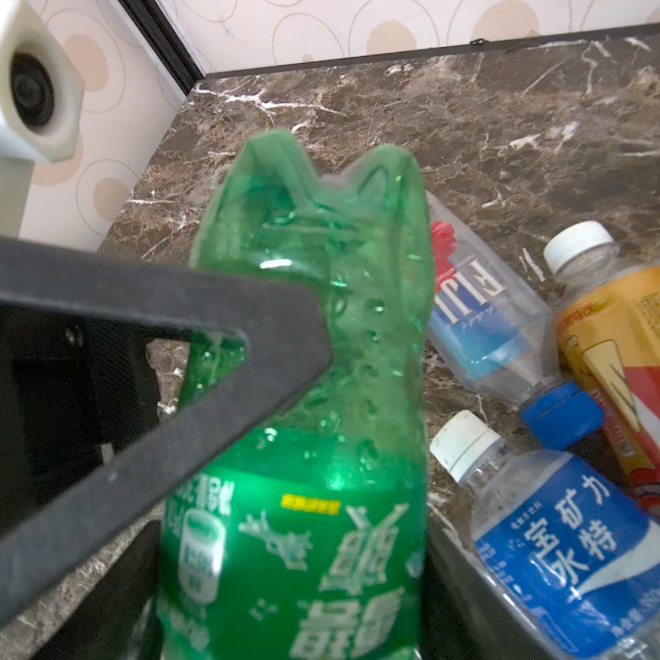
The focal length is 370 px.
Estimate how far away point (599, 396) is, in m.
0.176
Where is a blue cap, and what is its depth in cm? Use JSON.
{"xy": [564, 416], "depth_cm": 17.3}
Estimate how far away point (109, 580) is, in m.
0.074
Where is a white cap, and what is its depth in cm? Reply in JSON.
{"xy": [586, 235], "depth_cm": 19.7}
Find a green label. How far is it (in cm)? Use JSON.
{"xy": [293, 565], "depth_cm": 6.3}
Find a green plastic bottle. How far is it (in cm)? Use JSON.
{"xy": [297, 528], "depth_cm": 6.4}
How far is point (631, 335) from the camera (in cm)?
16.2
